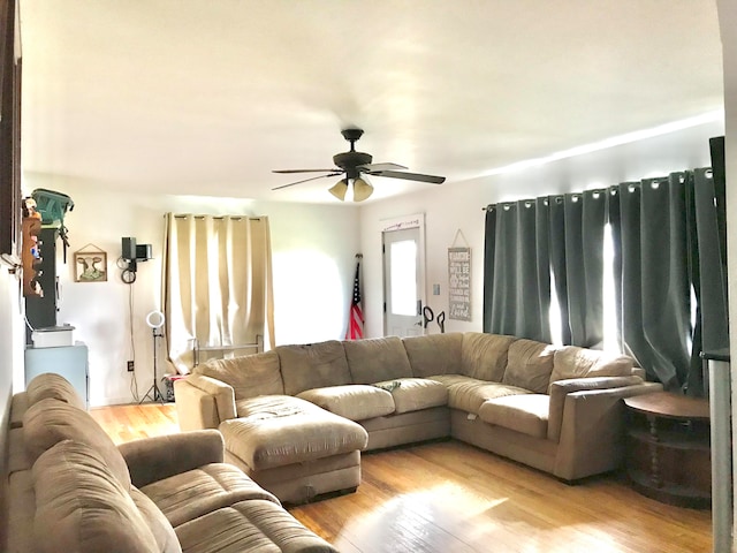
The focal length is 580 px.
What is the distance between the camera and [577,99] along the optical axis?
3379 millimetres

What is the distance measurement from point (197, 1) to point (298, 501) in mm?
2793

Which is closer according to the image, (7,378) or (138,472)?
(7,378)

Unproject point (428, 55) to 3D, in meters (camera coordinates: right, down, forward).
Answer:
(0.28, -1.01, 2.67)

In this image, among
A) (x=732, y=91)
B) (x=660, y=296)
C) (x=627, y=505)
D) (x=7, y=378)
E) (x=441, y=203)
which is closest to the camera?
(x=732, y=91)

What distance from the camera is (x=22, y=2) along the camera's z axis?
2104 millimetres

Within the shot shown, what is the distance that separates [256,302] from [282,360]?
250 centimetres

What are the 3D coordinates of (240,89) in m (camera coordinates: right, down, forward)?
(-0.68, -0.99, 3.08)

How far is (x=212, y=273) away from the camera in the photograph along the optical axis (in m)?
6.86

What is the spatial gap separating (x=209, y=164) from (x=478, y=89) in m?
2.71

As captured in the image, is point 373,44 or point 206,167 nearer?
point 373,44

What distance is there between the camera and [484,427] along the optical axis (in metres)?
4.56

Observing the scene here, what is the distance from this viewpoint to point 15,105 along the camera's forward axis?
2061mm

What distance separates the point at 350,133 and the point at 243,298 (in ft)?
12.2

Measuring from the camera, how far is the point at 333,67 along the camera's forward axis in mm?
2787

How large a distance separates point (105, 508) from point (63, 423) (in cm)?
71

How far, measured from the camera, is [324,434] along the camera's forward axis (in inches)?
141

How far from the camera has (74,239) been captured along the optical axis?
6.20 m

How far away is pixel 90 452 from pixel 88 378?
409cm

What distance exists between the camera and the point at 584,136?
4309 millimetres

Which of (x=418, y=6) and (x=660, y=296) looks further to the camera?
(x=660, y=296)

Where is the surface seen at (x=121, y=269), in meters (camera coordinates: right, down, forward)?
(-2.73, -0.08, 6.46)

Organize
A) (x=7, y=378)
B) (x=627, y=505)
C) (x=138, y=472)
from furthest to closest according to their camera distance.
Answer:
(x=627, y=505), (x=138, y=472), (x=7, y=378)
